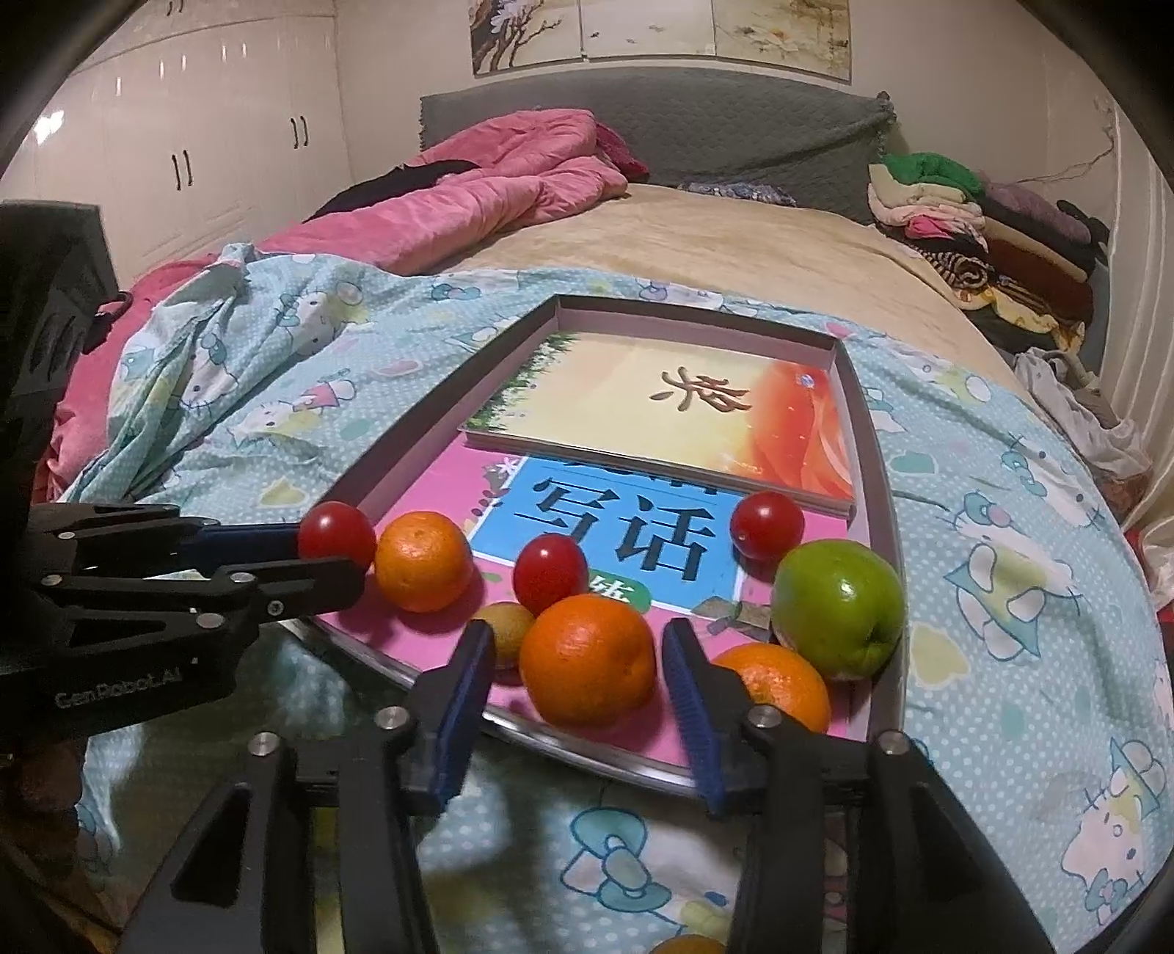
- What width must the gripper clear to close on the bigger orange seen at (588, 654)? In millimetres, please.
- ~36 mm
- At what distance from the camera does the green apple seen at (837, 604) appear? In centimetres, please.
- ~11.1 cm
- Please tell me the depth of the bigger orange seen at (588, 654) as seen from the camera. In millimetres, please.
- ~106 mm
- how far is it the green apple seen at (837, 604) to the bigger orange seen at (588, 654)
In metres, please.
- ~0.071 m
